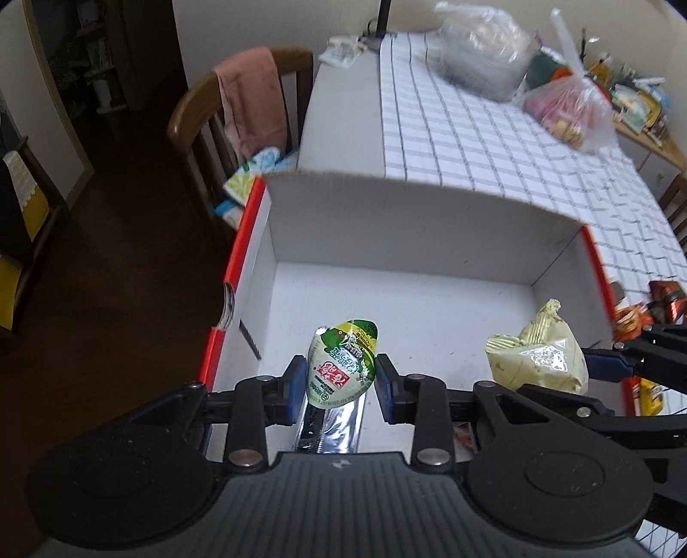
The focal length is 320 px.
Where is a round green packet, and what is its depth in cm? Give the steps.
Pixel: (342, 351)
Endpoints: (341, 405), (342, 323)
Size in the image = sqrt((342 - 341)^2 + (405 - 323)^2) = 82 px
Real size: about 3.8 cm
Distance = focal length * real size / size in the image = 320 * 3.8 / 82 = 14.8 cm
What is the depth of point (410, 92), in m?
0.518
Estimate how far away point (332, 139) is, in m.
0.418
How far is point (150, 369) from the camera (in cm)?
93.1
